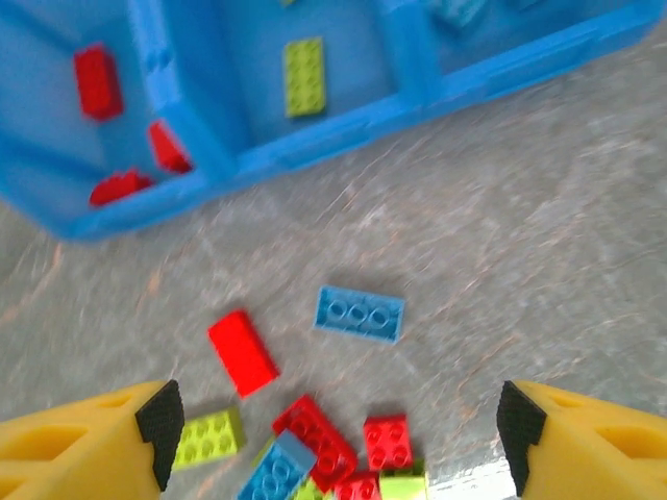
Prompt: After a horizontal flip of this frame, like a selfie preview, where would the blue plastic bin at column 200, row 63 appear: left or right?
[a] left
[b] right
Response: b

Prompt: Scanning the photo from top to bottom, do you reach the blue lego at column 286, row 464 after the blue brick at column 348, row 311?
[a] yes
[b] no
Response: a

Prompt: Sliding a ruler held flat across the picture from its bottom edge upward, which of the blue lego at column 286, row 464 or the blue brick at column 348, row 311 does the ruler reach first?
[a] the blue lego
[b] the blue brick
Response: a

